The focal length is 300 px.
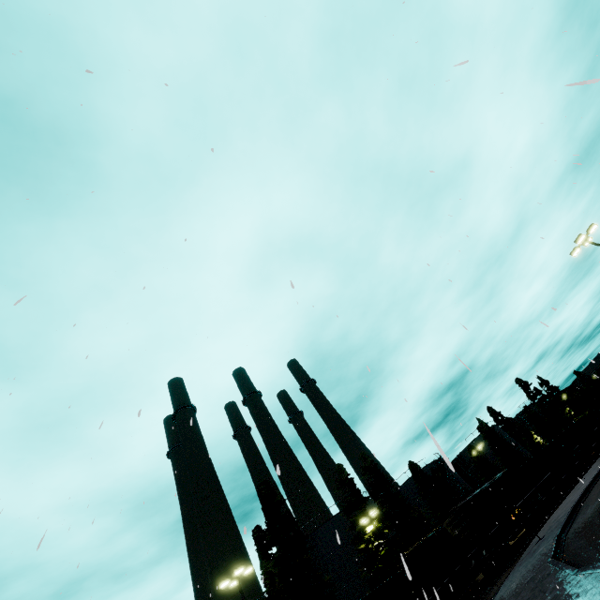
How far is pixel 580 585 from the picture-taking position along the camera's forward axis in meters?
9.81

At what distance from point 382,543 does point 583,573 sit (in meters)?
28.6

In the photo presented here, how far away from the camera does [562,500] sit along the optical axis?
108 feet

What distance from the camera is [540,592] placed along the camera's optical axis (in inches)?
498

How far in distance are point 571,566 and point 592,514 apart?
10.2m

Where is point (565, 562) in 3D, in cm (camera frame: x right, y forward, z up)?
(1262, 1424, -1248)

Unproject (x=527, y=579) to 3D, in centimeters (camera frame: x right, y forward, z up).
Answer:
(1231, 1625, -1516)

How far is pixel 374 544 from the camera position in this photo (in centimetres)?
3142

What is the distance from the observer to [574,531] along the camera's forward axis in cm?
1873

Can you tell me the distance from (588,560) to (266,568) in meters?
32.0

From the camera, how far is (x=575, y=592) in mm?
9680

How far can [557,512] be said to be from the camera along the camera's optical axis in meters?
27.5

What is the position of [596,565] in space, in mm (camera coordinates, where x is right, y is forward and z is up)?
(9906, 10016, -8873)

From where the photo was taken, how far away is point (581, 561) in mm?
12992

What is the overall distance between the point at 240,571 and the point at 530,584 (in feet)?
58.1

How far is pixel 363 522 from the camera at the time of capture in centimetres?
3325
